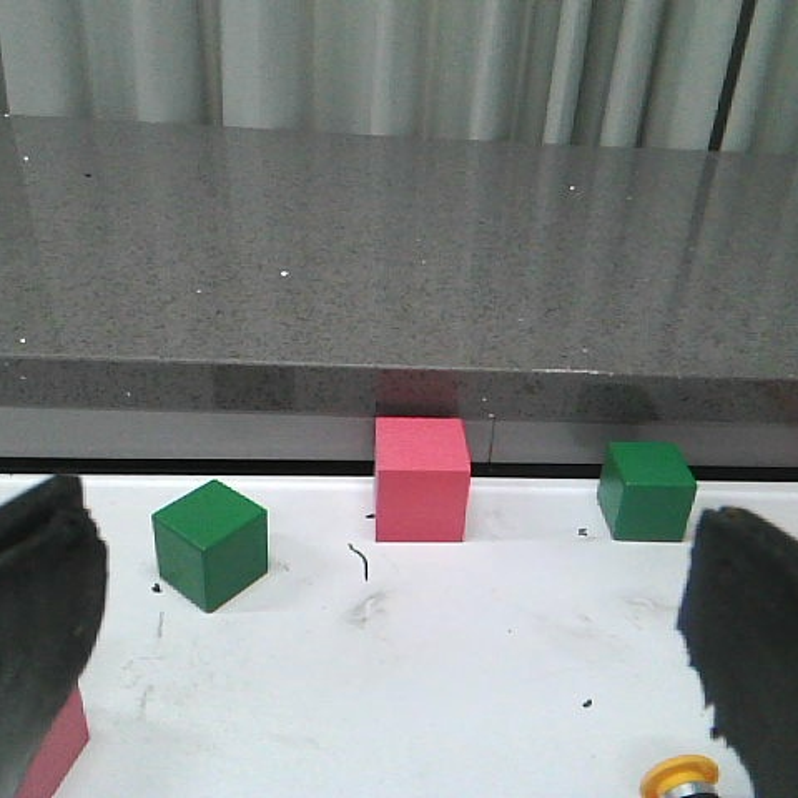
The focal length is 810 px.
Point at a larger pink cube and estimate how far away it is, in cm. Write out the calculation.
Pixel: (421, 453)
Edges: (423, 418), (423, 541)
Apparent span = 541 - 418 = 123 px
True span ≈ 8.1 cm
Depth = focal length * true span / apparent span = 810 * 8.1 / 123 = 53.3 cm
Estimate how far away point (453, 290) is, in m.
0.666
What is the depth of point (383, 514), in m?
0.524
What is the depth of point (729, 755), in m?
0.417
